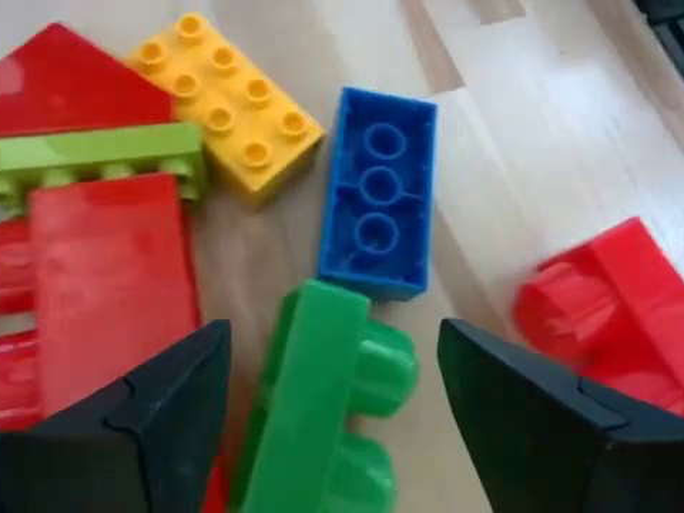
Please verify whether the lens is less than 5.7 centimetres from the spot at (466, 332). Reply YES or NO.
NO
i need the depth for the spot at (641, 70)
Report lengths in centimetres. Digits only.
20.8
How much is the distance from the spot at (466, 332) to the spot at (379, 29)? Report lengths in centimetres. Digits only.
14.1
how far away is the spot at (158, 423) from the camera in this shot
Report lengths in centimetres. Digits only.
6.1
Give me the depth of the spot at (379, 29). Report lengths in centimetres. Digits only.
18.9
Can you tell how far the spot at (358, 372) is from the camera? Report lengths in centimetres. Digits only.
12.0
Estimate depth: the spot at (329, 87). Report lengths in centimetres. Digits only.
17.7
